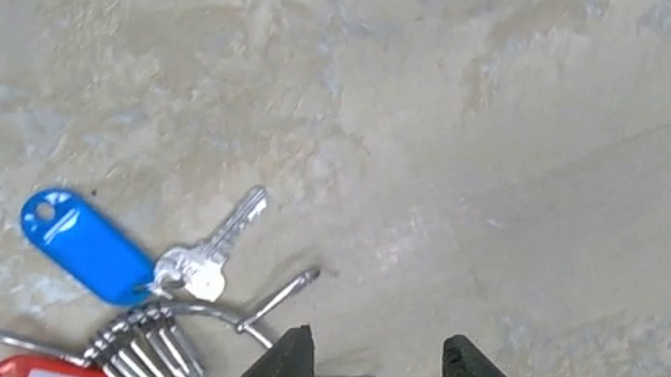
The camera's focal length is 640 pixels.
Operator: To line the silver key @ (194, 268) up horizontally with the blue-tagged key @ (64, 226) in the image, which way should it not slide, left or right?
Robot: right
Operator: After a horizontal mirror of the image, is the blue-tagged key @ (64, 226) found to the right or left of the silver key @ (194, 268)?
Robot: right
